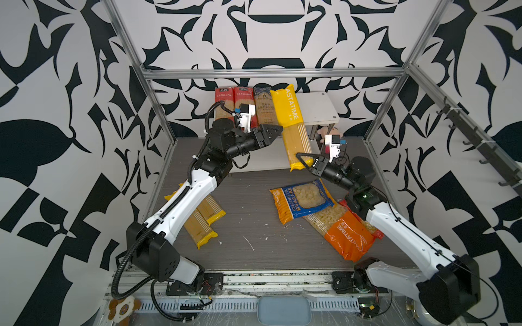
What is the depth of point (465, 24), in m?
0.68
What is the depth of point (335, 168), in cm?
62.8
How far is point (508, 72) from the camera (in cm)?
57.1
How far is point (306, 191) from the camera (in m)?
0.97
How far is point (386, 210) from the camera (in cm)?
53.3
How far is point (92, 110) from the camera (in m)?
0.68
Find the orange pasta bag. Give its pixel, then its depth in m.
(346, 232), 0.848 m
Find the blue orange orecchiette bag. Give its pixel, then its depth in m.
(292, 202), 0.915 m
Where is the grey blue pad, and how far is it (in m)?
(272, 309), 0.680 m
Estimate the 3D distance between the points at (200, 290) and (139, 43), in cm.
101.2
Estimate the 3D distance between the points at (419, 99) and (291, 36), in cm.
61.0
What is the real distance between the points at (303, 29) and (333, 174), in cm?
61.1
